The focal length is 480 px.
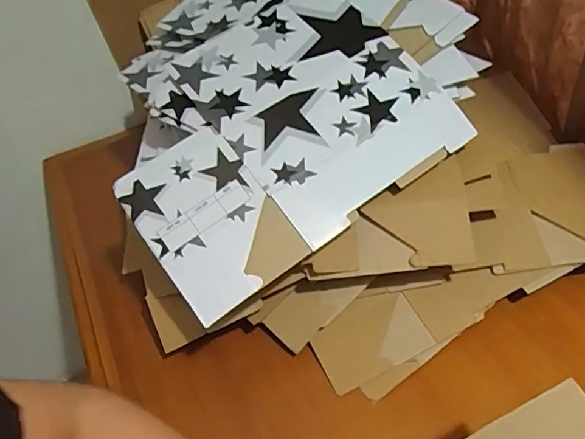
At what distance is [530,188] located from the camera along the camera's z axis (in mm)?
643

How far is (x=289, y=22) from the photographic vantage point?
66.4 centimetres

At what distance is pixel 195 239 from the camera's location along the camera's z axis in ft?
1.757

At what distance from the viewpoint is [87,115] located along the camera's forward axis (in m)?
0.951

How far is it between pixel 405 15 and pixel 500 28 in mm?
235

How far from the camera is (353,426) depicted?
1.780 ft

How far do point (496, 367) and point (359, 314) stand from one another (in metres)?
0.171

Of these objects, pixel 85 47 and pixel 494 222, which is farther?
pixel 85 47

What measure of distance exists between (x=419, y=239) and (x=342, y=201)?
10.5 cm

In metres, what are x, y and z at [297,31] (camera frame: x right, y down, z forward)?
(0.007, -0.260, 0.664)

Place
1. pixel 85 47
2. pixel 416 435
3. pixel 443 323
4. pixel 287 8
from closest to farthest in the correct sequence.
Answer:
pixel 416 435, pixel 443 323, pixel 287 8, pixel 85 47

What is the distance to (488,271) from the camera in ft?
2.004

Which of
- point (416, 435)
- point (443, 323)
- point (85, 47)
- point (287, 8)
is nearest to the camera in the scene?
point (416, 435)

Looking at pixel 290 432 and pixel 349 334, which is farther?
pixel 349 334

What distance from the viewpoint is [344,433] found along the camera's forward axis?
539 millimetres

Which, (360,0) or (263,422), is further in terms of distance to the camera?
(360,0)

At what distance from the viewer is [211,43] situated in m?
0.648

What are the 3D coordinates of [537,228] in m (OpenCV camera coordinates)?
(0.316, 0.011, 0.620)

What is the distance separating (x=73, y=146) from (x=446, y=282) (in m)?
0.775

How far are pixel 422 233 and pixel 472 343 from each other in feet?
0.490

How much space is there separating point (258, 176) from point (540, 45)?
521mm

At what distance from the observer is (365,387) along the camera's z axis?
22.24 inches

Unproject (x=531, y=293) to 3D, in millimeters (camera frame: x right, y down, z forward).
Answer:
(307, 96, 617)
